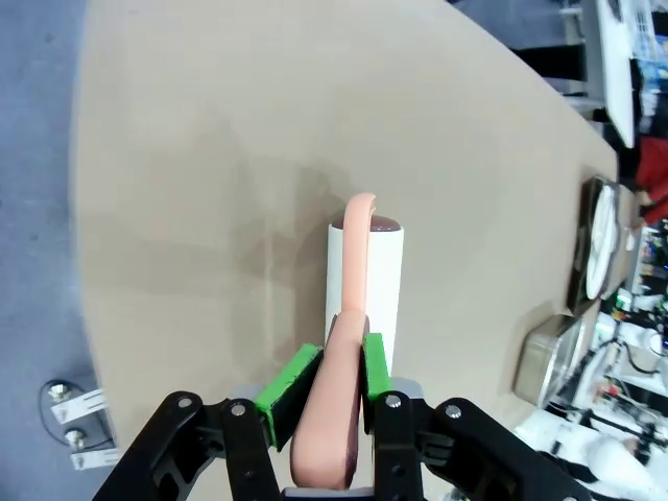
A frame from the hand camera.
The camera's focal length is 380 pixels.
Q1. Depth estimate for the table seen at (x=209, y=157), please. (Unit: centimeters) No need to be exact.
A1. It's 17 cm away.

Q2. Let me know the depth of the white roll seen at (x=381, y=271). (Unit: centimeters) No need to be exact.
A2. The camera is 20 cm from the white roll seen at (x=381, y=271).

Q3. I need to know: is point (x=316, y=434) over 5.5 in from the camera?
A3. no

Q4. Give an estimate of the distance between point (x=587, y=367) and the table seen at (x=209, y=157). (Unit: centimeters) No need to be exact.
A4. It comes to 216 cm.

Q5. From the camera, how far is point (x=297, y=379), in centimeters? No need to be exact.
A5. It's 13 cm away.

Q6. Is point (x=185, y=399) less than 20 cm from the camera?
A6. yes

